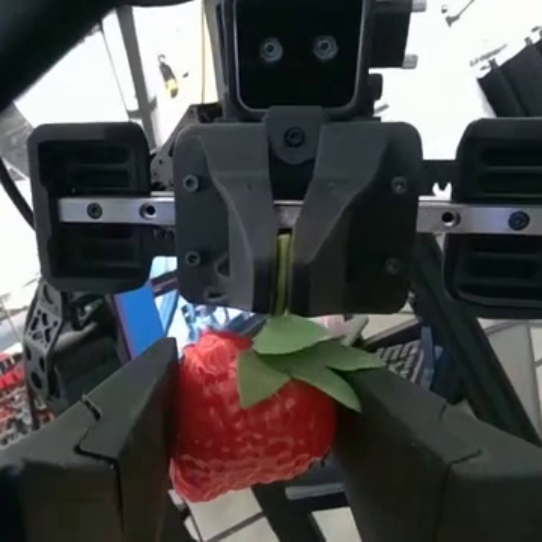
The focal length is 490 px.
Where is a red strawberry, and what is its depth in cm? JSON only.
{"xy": [246, 446], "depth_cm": 9.1}
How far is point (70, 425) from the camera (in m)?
0.066
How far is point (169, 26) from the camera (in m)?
3.455
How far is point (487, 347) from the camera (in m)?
0.461
